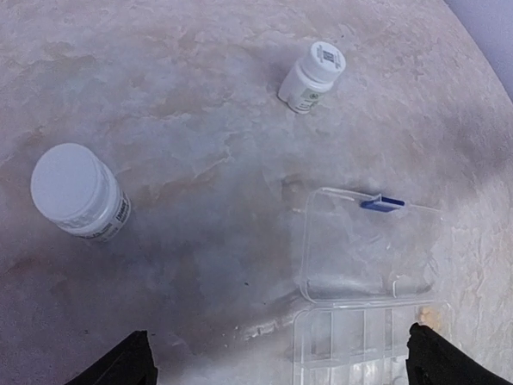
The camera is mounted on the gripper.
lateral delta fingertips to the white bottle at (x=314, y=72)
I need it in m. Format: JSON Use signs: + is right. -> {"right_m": 0.023}
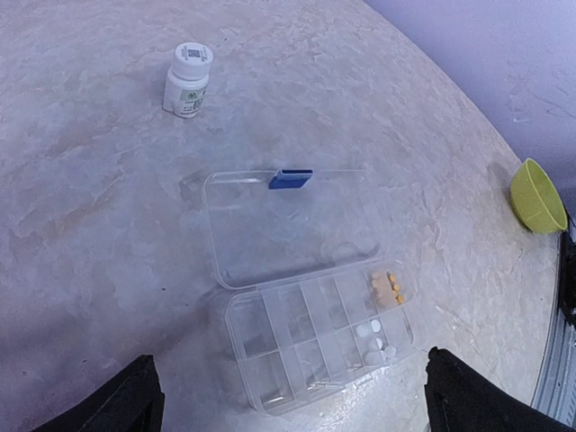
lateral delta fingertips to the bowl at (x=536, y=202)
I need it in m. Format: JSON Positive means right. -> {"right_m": 0.312}
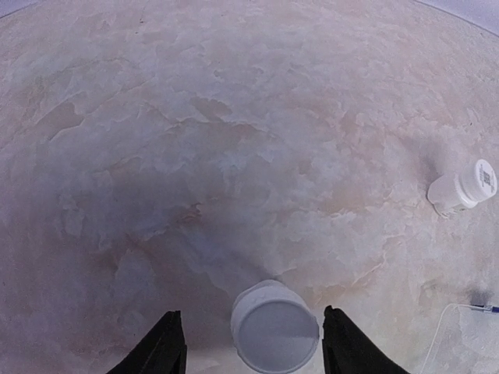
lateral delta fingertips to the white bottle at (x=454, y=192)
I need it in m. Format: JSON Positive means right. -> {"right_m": 0.132}
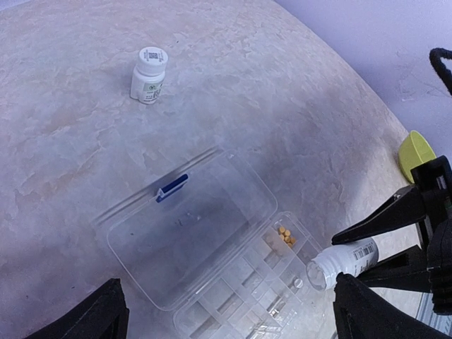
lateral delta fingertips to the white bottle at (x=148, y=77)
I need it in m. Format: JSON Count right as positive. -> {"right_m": -0.066}
